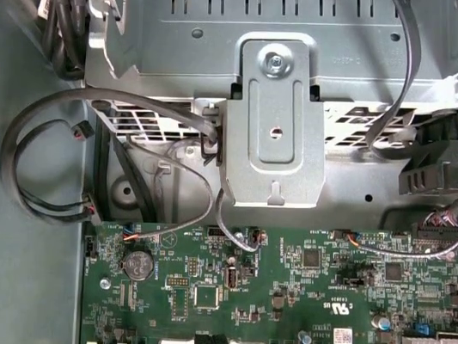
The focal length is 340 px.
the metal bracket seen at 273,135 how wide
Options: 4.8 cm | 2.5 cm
4.8 cm
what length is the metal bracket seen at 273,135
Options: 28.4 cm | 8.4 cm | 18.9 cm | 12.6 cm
8.4 cm
